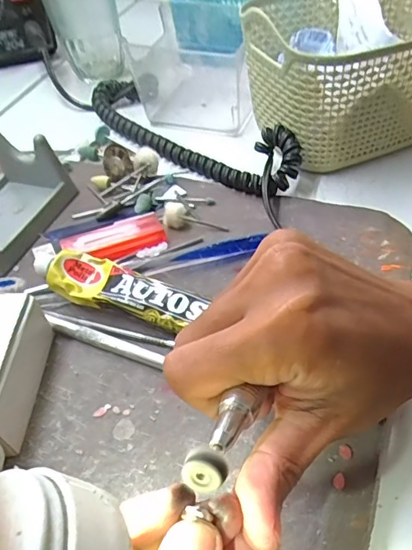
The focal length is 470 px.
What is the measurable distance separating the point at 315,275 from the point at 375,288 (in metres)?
0.036

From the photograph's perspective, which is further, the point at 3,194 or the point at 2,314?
the point at 3,194

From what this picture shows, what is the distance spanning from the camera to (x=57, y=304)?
299mm

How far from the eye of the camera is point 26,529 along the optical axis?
8.5cm

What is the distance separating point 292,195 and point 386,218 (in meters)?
0.073

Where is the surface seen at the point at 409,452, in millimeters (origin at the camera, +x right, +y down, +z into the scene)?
(97, 83, 199)

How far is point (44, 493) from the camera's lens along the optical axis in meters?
0.095

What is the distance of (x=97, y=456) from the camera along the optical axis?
22.0 centimetres

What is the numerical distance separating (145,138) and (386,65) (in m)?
0.194

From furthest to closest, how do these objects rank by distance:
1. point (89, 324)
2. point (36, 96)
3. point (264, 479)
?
point (36, 96) → point (89, 324) → point (264, 479)

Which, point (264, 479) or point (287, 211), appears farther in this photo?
point (287, 211)

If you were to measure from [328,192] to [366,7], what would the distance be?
127 millimetres

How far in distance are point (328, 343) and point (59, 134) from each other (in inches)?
16.27

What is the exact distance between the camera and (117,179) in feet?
1.280

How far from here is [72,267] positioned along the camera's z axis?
11.40 inches

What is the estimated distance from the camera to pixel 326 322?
0.150 metres

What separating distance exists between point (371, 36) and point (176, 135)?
0.580 ft

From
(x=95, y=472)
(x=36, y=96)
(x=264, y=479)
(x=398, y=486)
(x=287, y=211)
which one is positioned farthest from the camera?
(x=36, y=96)

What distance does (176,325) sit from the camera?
0.848 feet

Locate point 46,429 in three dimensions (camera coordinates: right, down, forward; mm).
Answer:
(-78, 77, 237)

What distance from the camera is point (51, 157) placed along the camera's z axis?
37.1 centimetres

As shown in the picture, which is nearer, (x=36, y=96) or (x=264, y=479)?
(x=264, y=479)

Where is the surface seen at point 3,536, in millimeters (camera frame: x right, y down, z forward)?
(-36, 47, 83)
